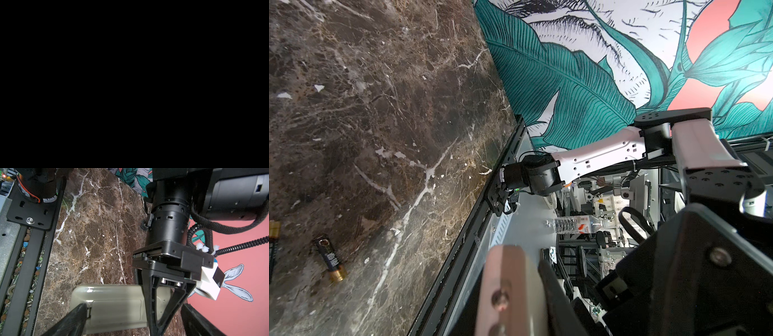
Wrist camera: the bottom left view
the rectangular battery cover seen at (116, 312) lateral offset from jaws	left 2 centimeters
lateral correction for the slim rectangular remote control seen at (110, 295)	left
